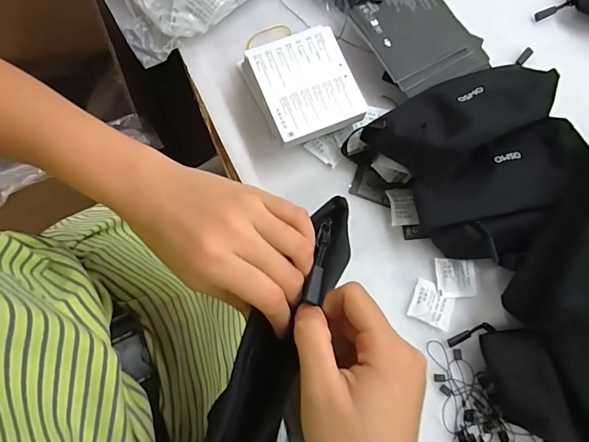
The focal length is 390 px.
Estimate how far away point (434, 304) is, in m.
0.388
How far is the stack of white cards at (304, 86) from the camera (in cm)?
41.1
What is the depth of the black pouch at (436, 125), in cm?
39.5
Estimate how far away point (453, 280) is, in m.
0.395
